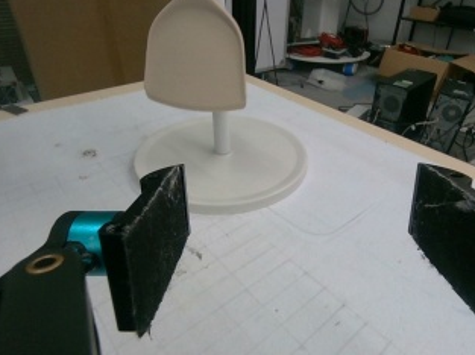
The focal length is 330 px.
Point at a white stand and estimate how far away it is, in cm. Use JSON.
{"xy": [245, 176], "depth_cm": 36.6}
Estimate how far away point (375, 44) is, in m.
3.177
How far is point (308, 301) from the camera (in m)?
0.250
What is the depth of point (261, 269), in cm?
27.3
